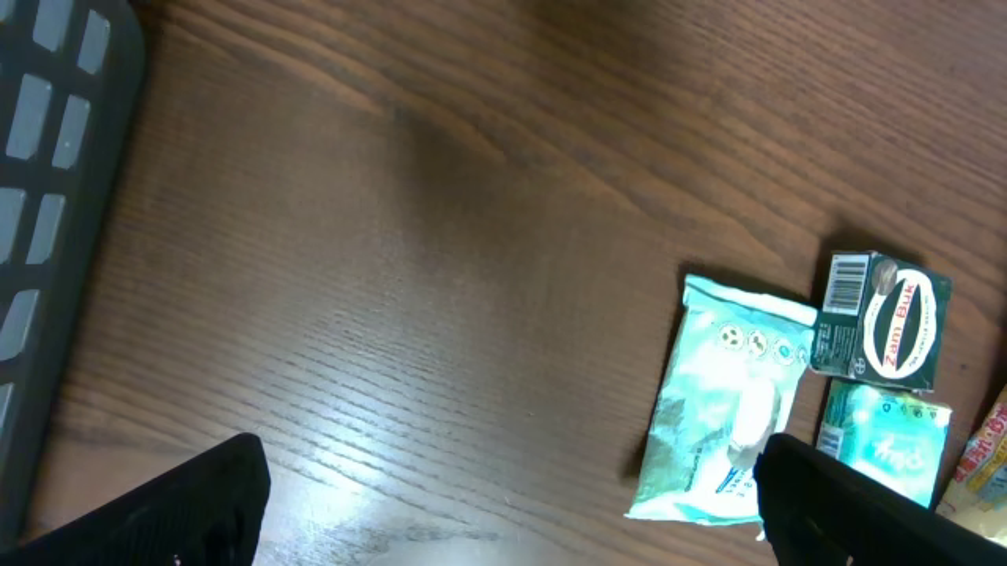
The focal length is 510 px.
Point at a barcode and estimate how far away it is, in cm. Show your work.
Pixel: (847, 274)
Endpoints: (841, 313), (851, 256)
Size in the image = sqrt((851 - 841)**2 + (313 - 256)**2) = 58 px
Actual size ~ 3.0 cm
Distance = focal length * actual size / size in the image = 510 * 3.0 / 58 = 26.4 cm
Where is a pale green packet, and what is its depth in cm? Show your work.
Pixel: (740, 354)
Endpoints: (695, 523), (753, 294)
Size in the image = sqrt((753 - 695)**2 + (523 - 294)**2) = 236 px
Actual size ~ 11.7 cm
Distance = focal length * actual size / size in the image = 510 * 11.7 / 236 = 25.3 cm
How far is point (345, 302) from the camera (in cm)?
24.9
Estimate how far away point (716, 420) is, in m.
0.243
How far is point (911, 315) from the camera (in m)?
0.257
